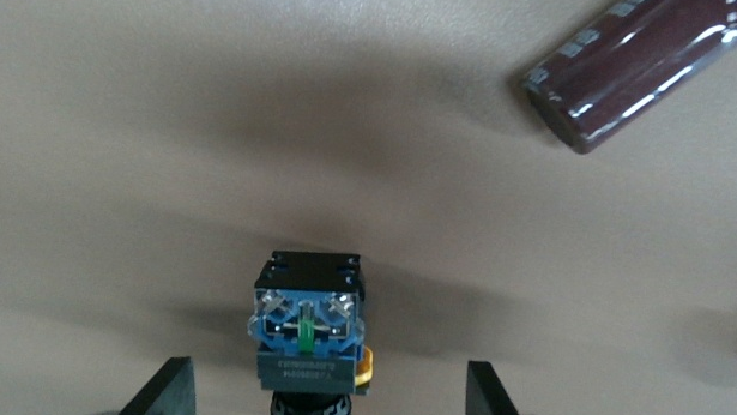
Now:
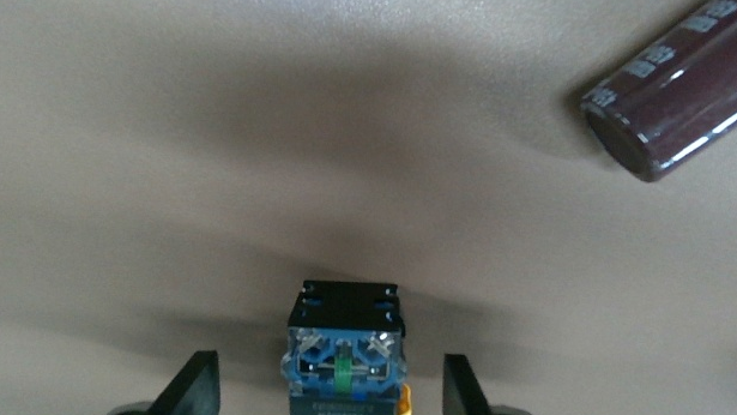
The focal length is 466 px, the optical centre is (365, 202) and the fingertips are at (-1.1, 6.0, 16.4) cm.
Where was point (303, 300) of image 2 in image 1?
[272, 267]
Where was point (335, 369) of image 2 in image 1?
[299, 328]
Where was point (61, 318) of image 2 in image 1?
[59, 306]
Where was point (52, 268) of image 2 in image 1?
[48, 255]
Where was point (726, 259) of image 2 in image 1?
[662, 231]
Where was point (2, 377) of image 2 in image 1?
[3, 364]
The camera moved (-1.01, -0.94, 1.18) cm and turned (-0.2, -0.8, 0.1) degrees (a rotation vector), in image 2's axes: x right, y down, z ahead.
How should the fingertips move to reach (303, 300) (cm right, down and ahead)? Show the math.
Same point in image 1: (272, 267)
Lens distortion: small
With the camera's turn undone = (272, 267) rotated by (0.2, 0.8, -0.1) degrees = (279, 265)
Disparity in y = 265 - 300 = -35 px
Pixels from centre = 265 - 202 = 63 px
Depth = (focal length * move down - pixels from centre * move ahead) / disparity = (466 * (-0.94) - 63 * 1.18) / (-35) = (-438.04 - 74.34) / (-35) = -512.38 / (-35) = 14.6 cm
Right of the camera = (x - centre x) * depth / focal length = (303 - 365) * 14.6 / 466 = -1.9 cm
Down from the camera = (y - centre y) * depth / focal length = (300 - 202) * 14.6 / 466 = 3.1 cm
Offset = (right, down, depth) - fingertips = (-1.9, 3.1, 14.6) - (-1.1, 6.0, 16.4) = (-0.8, -2.9, -1.8) cm
Would the fingertips close on that exact spot? no
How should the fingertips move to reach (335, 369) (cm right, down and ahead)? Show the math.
Same point in image 1: (299, 328)
Lens distortion: small
With the camera's turn undone = (299, 328) rotated by (0.2, 0.8, -0.1) degrees = (306, 326)
Disparity in y = 326 - 369 = -43 px
Pixels from centre = 326 - 202 = 124 px
Depth = (focal length * move down - pixels from centre * move ahead) / disparity = (466 * (-0.94) - 124 * 1.18) / (-43) = (-438.04 - 146.32) / (-43) = -584.36 / (-43) = 13.6 cm
Right of the camera = (x - centre x) * depth / focal length = (335 - 365) * 13.6 / 466 = -0.9 cm
Down from the camera = (y - centre y) * depth / focal length = (369 - 202) * 13.6 / 466 = 4.9 cm
Offset = (right, down, depth) - fingertips = (-0.9, 4.9, 13.6) - (-1.1, 6.0, 16.4) = (0.2, -1.1, -2.8) cm
Would the fingertips close on that exact spot? maybe
